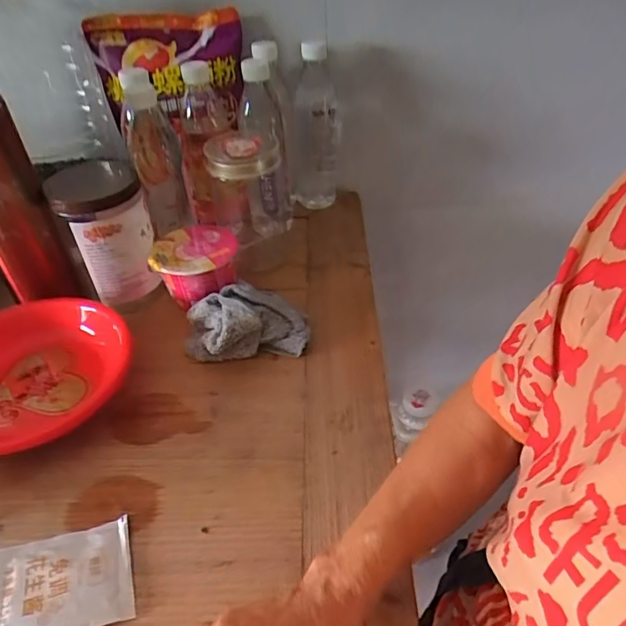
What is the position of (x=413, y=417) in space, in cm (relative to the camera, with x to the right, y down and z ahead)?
(18.2, 19.1, 92.8)

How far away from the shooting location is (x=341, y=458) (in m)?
0.456

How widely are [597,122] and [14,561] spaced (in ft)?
3.726

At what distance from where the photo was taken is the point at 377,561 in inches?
12.23

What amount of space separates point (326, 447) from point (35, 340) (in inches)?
12.81

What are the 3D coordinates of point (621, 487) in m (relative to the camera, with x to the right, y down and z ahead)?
(0.138, 0.078, 0.227)

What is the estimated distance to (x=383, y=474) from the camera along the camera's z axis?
0.440 meters

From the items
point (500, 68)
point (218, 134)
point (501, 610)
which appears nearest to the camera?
point (501, 610)

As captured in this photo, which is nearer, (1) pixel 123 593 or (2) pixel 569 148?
(1) pixel 123 593

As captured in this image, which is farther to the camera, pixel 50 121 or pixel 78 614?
pixel 50 121

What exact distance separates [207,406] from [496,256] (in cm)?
75.6

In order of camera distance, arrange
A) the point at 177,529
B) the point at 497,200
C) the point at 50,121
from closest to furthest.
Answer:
the point at 177,529
the point at 50,121
the point at 497,200

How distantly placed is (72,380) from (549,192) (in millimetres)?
922

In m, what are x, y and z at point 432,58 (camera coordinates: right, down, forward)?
(0.185, -0.395, 0.790)

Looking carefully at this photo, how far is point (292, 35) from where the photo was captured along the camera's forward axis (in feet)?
2.095

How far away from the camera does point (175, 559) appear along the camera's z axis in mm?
390

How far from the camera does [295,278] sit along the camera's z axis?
0.650 meters

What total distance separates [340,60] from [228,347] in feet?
1.340

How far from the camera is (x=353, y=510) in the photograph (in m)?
0.415

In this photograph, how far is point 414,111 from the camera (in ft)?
2.693

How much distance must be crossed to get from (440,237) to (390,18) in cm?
40.7

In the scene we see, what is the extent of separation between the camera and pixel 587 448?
0.874 ft

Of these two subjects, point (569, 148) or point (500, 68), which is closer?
point (500, 68)
